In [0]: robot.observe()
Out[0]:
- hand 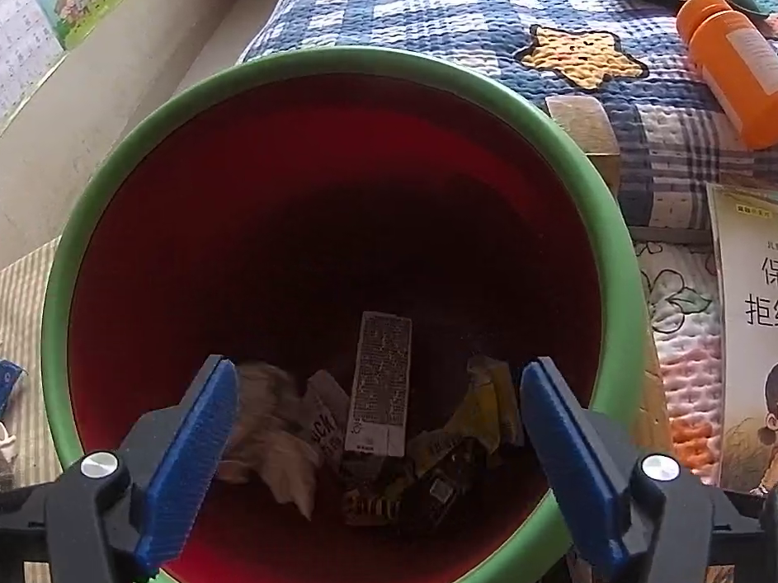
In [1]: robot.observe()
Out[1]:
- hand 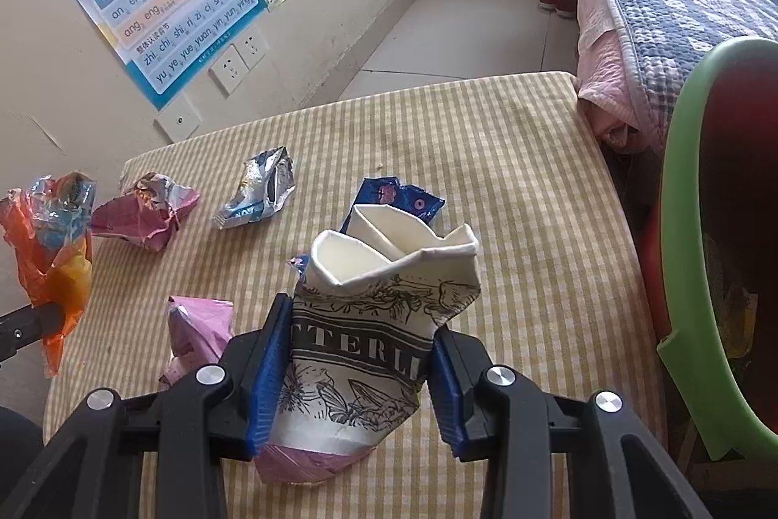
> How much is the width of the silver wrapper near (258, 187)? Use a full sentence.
To grasp the silver wrapper near (258, 187), the gripper must open about 43 mm.
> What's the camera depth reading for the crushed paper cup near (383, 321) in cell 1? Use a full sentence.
The distance from the camera to the crushed paper cup near (383, 321) in cell 1 is 96 mm.
